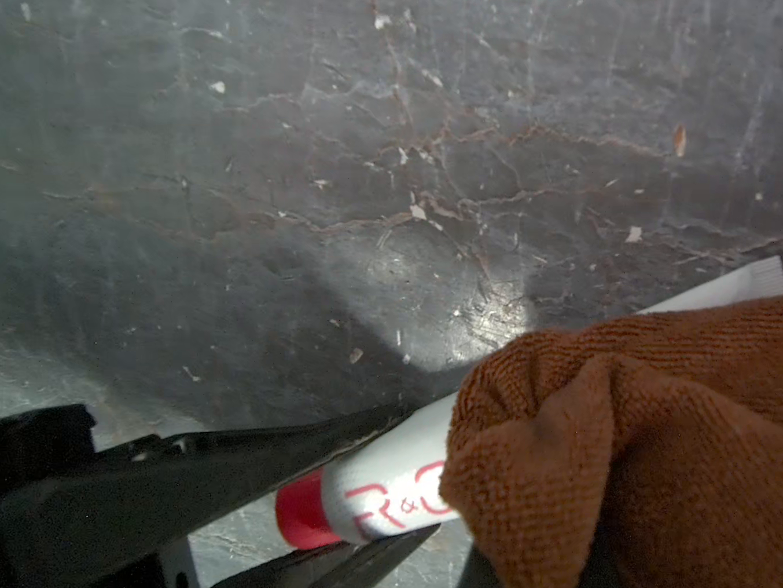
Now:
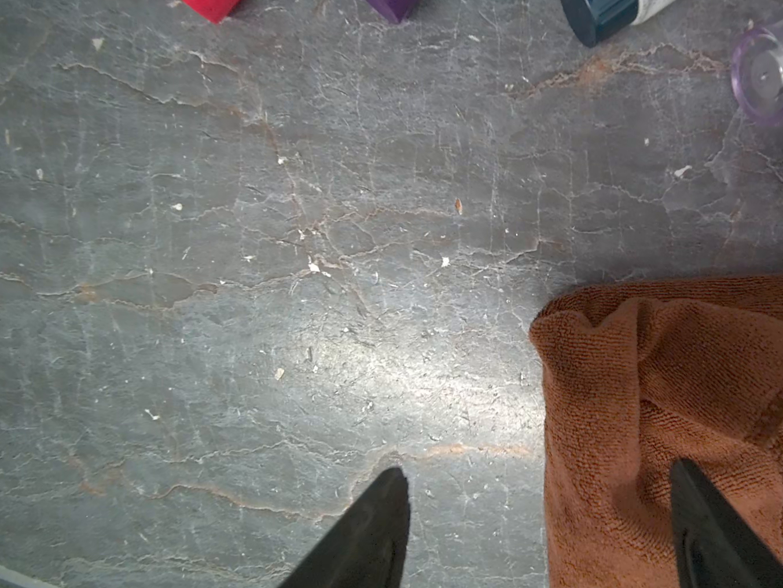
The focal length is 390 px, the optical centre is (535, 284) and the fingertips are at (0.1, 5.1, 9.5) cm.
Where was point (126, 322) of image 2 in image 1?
[155, 251]
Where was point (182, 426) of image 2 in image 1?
[228, 395]
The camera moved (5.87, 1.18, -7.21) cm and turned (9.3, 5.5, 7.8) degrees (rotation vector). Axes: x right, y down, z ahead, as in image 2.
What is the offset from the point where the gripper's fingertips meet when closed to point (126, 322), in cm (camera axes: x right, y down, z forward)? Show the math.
Same point in image 1: (155, 251)
Lens distortion: small
With the camera's turn undone = (155, 251) rotated by (-9.3, -5.5, -7.8) degrees = (73, 375)
Shift in x = 73 − 126 = -53 px
Pixels from centre = 73 − 535 = -462 px
Depth = (focal length × move right − pixels from centre × move ahead) / shift = (390 × 5.87 − (-462) × (-7.21)) / (-53) = (2289.3 − 3331.02) / (-53) = -1041.72 / (-53) = 19.7 cm
Right of the camera = (x − centre x) × depth / focal length = (126 − 535) × 19.7 / 390 = -20.7 cm
Down from the camera = (y − centre y) × depth / focal length = (322 − 284) × 19.7 / 390 = 1.9 cm
From the fingertips = (right, down, depth) − fingertips = (-20.7, 1.9, 19.7) − (0.1, 5.1, 9.5) = (-20.8, -3.2, 10.2) cm
Would closing now pinch that exact spot? no
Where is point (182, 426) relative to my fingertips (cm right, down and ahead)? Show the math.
Same point in image 1: (228, 395)
Lens distortion: small
With the camera's turn undone = (228, 395) rotated by (-9.3, -5.5, -7.8) degrees = (161, 533)
Shift in y = 533 − 426 = 107 px
Pixels from centre = 533 − 284 = 249 px
Depth = (focal length × move down − pixels from centre × move ahead) / shift = (390 × 1.18 − 249 × (-7.21)) / 107 = (460.2 − (-1795.29)) / 107 = 2255.49 / 107 = 21.1 cm
Right of the camera ≈ -19.2 cm
Down from the camera ≈ 7.2 cm
From the fingertips = (right, down, depth) − fingertips = (-19.2, 7.2, 21.1) − (0.1, 5.1, 9.5) = (-19.3, 2.1, 11.6) cm
Would closing now pinch that exact spot? no
